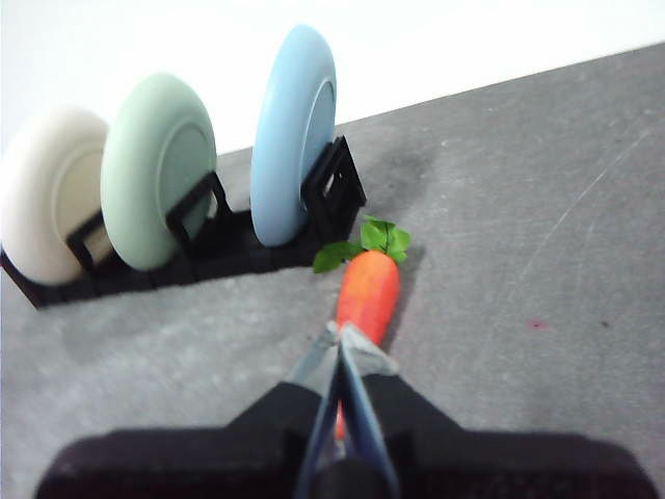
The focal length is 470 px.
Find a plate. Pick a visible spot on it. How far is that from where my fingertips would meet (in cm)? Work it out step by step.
Where the fingertips would meet: pixel (340, 338), depth ~ 13.4 cm
Plate: pixel (296, 122), depth ~ 35.4 cm
Forward = object depth - fingertip depth = 35.4 - 13.4 = 22.0 cm
Right of the fingertips ~ -3.3 cm
Down from the fingertips ~ -12.1 cm
Total distance = sqrt(forward**2 + right**2 + down**2) = sqrt(22.0**2 + (-3.3)**2 + (-12.1)**2) = 25.3 cm
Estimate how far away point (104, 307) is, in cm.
50.9
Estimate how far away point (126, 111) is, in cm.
38.4
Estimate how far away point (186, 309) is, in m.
0.449
